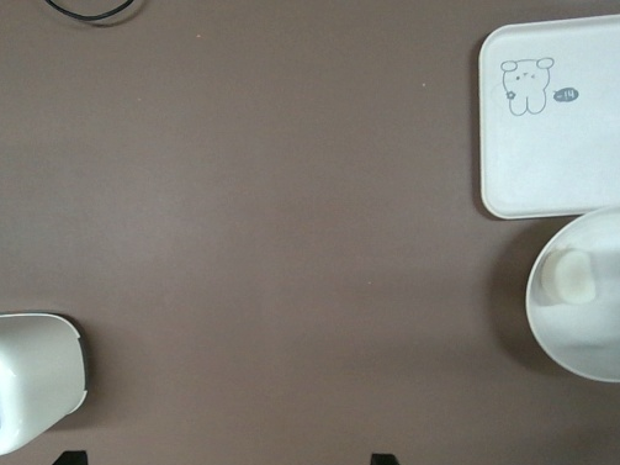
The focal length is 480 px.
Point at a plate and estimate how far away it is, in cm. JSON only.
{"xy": [600, 358], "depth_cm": 58.1}
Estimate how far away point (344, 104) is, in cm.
57.5
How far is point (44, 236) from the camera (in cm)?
61.4
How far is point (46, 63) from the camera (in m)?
0.588
